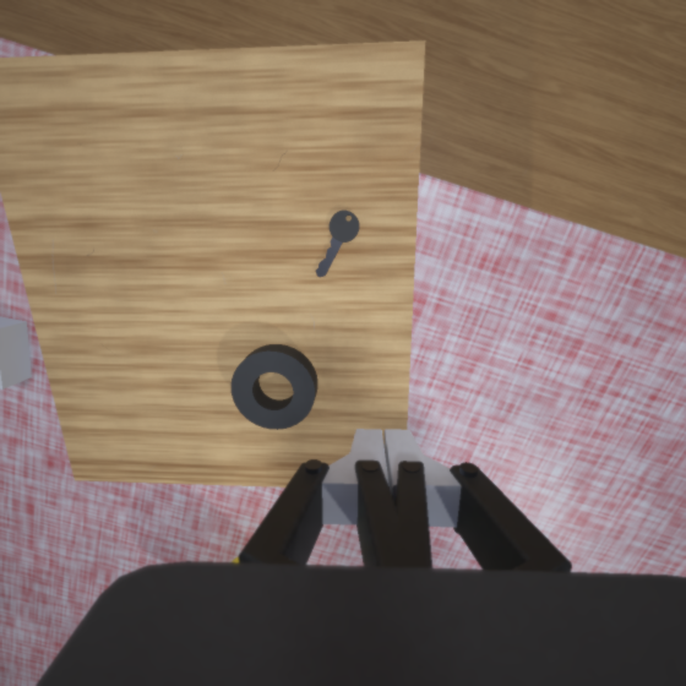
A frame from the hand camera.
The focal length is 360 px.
What's the depth of the key located at (339, 237) in this frame?
[A] 17.4cm
[B] 25.9cm
[B] 25.9cm

Depth-wise, how much farther is pixel (598, 537) than pixel (238, 135)?
[A] 4.3cm
[B] 2.4cm
[C] 7.6cm
[C] 7.6cm

Which is the more distant of pixel (658, 434) and pixel (584, 154)?
[A] pixel (584, 154)
[B] pixel (658, 434)
[A] pixel (584, 154)

What's the spatial distance between pixel (622, 401) and the key located at (339, 237)?
[A] 25.6cm
[B] 12.3cm
[C] 37.0cm
[D] 17.8cm
[A] 25.6cm

What's the depth to pixel (622, 401)?
[A] 6.2cm
[B] 28.6cm
[C] 13.3cm
[B] 28.6cm

Could you check if pixel (227, 344) is closer to the camera than 40cm?
[A] No
[B] Yes
[B] Yes

Compute the depth of pixel (267, 284) in camera coordinates.
[A] 27.5cm
[B] 47.7cm
[A] 27.5cm

I want to know how far pixel (267, 284) is from pixel (584, 154).
[A] 78.3cm
[B] 39.1cm
[C] 110.9cm
[D] 55.3cm
[C] 110.9cm

